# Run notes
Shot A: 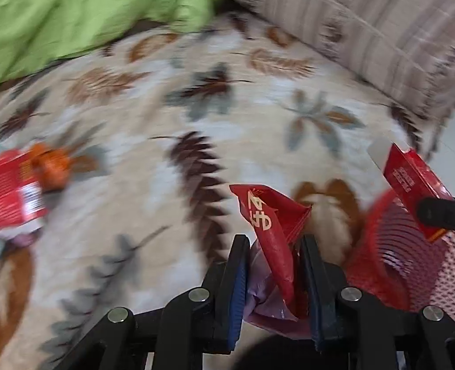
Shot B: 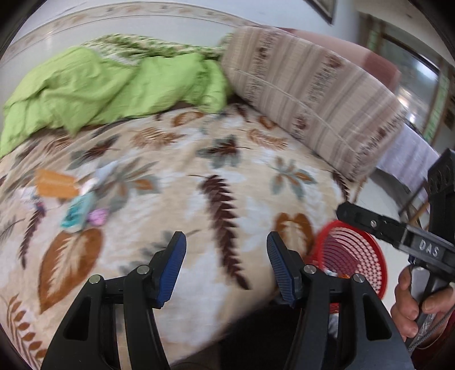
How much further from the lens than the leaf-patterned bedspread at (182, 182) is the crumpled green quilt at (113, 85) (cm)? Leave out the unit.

10.3

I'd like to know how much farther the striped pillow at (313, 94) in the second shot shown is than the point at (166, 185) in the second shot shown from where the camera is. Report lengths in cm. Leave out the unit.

12.9

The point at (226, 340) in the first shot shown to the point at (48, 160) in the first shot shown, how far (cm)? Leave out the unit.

28.3

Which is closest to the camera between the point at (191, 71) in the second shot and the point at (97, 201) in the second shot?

point at (97, 201) in the second shot

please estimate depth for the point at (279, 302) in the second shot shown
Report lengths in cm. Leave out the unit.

21.2

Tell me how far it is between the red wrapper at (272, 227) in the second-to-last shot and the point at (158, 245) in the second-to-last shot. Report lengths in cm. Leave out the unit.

17.6

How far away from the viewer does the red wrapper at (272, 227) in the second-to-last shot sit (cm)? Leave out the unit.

9.4

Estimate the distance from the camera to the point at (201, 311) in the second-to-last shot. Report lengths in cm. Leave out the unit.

7.8

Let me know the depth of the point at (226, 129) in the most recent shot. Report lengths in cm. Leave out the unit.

54.9

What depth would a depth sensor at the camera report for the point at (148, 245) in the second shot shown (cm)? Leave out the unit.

22.6

